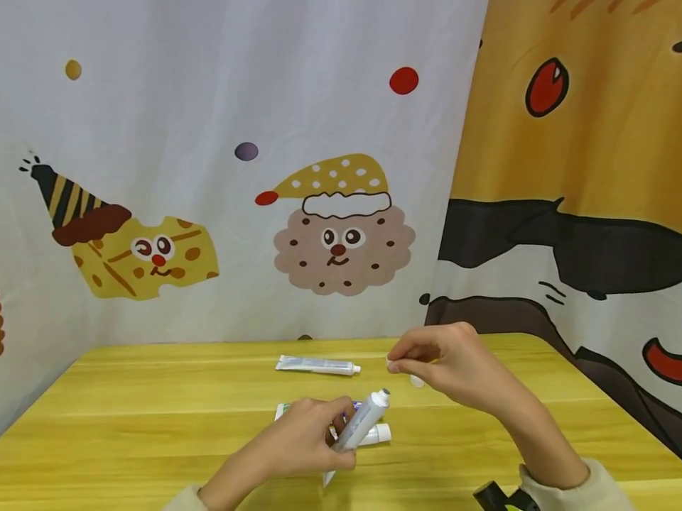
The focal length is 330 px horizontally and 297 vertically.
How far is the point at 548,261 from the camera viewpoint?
0.73 m

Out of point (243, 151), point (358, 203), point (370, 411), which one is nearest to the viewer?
point (370, 411)

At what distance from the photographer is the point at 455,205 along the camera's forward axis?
64.1cm

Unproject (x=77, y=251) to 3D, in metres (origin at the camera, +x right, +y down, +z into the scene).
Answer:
(-0.486, -0.009, 0.576)

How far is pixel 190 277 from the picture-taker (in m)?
0.64

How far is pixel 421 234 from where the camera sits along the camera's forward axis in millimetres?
649

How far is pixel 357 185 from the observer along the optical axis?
576mm

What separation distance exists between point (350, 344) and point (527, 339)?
0.37 m

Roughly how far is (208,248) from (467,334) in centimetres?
46.9

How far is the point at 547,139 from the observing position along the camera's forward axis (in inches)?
23.82

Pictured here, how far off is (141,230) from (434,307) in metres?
0.62

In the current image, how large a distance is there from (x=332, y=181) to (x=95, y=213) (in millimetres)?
414

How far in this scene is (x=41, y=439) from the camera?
1.537ft

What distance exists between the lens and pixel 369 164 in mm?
562

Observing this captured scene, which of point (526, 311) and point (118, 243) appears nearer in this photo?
point (118, 243)

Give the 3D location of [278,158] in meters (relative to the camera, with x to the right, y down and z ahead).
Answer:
(-0.103, -0.176, 0.540)

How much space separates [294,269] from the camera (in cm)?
64.1

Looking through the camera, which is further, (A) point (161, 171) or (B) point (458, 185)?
(B) point (458, 185)

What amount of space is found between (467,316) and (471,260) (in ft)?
0.50

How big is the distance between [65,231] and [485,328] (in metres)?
0.85

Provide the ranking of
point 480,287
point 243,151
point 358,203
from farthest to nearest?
1. point 480,287
2. point 358,203
3. point 243,151

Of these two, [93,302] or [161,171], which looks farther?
[93,302]

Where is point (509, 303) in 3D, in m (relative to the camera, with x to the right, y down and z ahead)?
(0.365, 0.116, 0.758)
